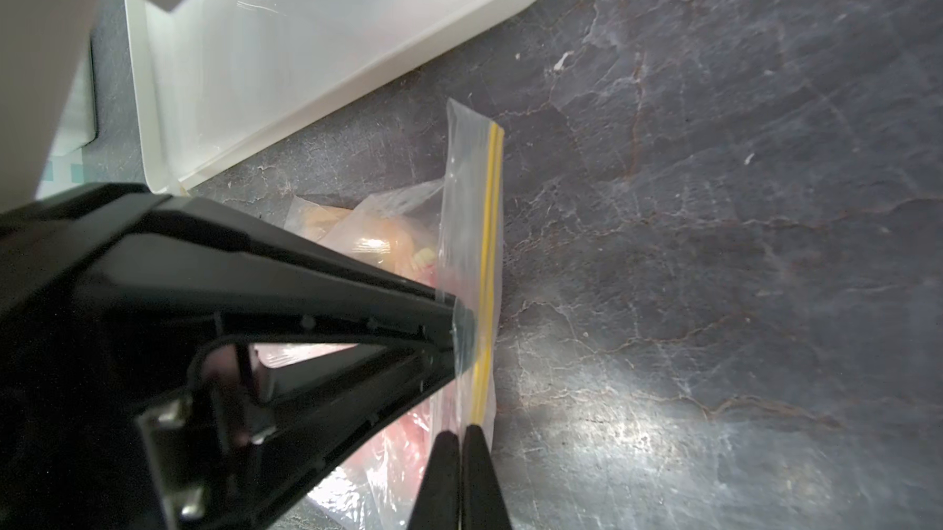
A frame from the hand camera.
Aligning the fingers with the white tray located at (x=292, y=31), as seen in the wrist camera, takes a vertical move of 107 mm up.
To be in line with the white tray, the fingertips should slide 106 mm to the left.
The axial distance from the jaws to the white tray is 201 mm.
